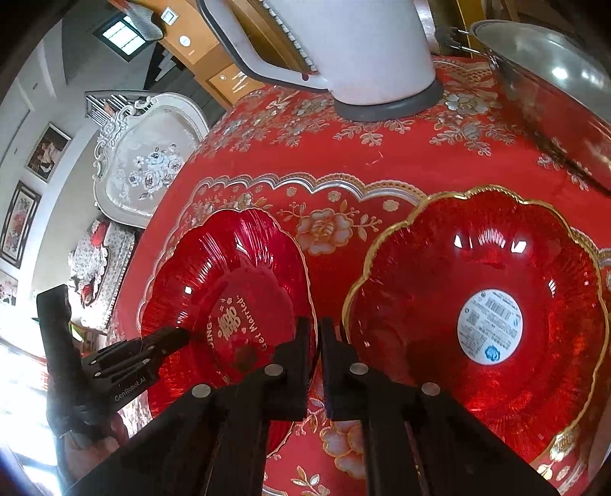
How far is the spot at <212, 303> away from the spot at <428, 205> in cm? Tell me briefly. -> About 19.5 centimeters apart.
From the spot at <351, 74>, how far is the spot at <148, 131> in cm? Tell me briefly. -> 70.3 centimeters or so.
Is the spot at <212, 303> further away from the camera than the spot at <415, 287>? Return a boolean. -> True
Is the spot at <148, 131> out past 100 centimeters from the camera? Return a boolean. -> False
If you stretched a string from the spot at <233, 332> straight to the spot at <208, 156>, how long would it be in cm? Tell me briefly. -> About 35.8 centimeters apart.
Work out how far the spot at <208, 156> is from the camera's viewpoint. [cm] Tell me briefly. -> I'd estimate 38.7 centimeters.
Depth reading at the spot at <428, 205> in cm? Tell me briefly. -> It's 12.0 centimeters away.
